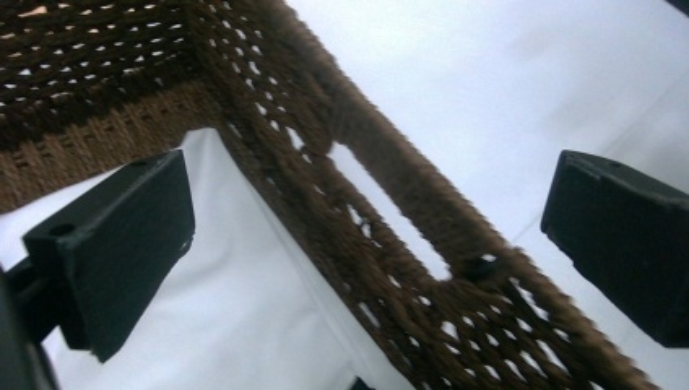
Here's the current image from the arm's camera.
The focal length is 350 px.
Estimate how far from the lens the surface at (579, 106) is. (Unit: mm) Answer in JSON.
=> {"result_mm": 340}
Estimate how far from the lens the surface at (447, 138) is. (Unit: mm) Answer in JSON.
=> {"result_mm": 284}
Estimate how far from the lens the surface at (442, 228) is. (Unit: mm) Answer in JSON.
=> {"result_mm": 126}
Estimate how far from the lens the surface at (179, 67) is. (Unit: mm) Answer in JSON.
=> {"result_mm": 249}
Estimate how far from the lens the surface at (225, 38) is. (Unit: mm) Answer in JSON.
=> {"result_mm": 192}
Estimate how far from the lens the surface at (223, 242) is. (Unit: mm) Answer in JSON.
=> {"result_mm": 190}
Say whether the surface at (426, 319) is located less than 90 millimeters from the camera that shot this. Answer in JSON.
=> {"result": false}
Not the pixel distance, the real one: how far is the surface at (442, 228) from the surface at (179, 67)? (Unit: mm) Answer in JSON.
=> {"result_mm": 221}
